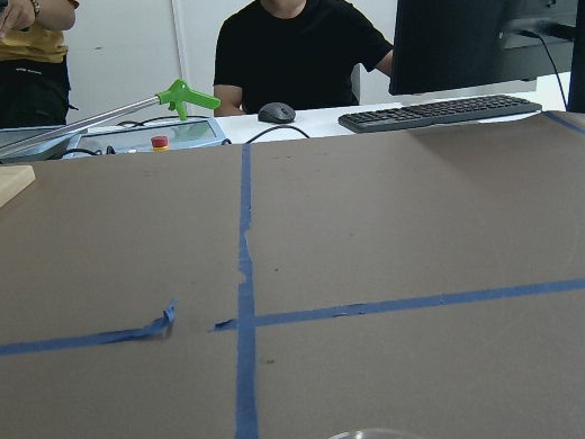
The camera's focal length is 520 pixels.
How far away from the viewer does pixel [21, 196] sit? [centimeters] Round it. 53
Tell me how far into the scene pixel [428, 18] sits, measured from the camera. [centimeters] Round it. 69
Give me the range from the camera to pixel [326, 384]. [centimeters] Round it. 25
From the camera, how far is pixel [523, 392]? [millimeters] 234
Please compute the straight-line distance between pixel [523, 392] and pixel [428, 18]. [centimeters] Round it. 57
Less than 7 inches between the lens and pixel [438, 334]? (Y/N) N
